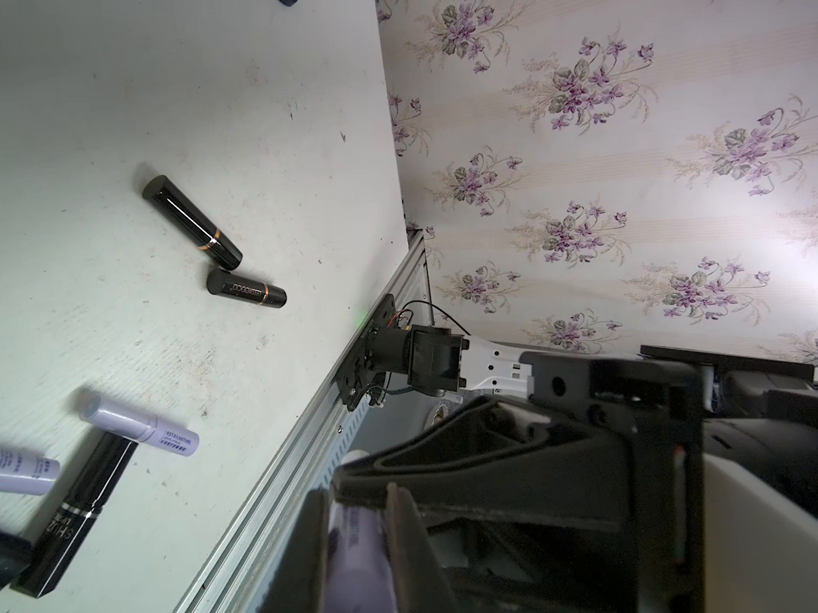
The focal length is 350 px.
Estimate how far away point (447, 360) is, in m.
0.459
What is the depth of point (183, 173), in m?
0.254
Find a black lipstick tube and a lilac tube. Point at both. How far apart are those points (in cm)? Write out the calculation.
Black lipstick tube: pixel (61, 540), depth ≈ 18.6 cm
Lilac tube: pixel (15, 475), depth ≈ 16.9 cm
Gap in the image plane ≈ 4.1 cm
Depth gap = 18.6 − 16.9 = 1.7 cm
Straight-line distance = √(gap in the image plane² + depth gap²) = √(4.1² + 1.7²) = 4.4 cm
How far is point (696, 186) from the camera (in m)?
0.553
